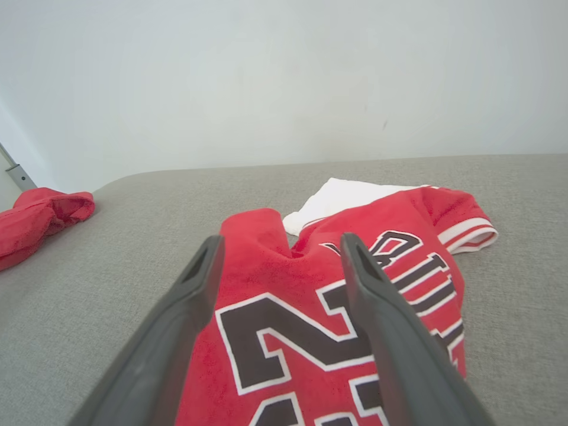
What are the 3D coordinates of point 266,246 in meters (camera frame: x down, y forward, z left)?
(0.018, 0.159, 0.010)

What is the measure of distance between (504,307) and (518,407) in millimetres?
65

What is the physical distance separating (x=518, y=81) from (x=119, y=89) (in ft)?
2.798

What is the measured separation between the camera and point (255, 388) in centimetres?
14.3

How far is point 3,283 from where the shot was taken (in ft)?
1.292

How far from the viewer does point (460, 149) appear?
52.8 cm

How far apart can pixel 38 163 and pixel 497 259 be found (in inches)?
55.10

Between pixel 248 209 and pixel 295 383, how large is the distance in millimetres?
252

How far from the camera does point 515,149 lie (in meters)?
0.493

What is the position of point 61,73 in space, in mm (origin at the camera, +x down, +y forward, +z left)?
(-377, 804, 599)

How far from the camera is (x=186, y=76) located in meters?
0.670

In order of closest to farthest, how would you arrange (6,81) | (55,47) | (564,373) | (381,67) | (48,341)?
(564,373)
(48,341)
(381,67)
(55,47)
(6,81)

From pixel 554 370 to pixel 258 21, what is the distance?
0.629 m

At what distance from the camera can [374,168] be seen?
0.402 metres

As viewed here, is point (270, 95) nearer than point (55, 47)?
Yes

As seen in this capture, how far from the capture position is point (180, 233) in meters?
0.359

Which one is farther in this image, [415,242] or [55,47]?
[55,47]

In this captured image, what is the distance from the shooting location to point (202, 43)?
61.7cm

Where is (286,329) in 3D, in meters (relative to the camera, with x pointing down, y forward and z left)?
(0.060, 0.145, -0.001)

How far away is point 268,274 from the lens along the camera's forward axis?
150 millimetres

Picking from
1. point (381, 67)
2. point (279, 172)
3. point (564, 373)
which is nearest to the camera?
point (564, 373)

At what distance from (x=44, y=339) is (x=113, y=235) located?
156mm
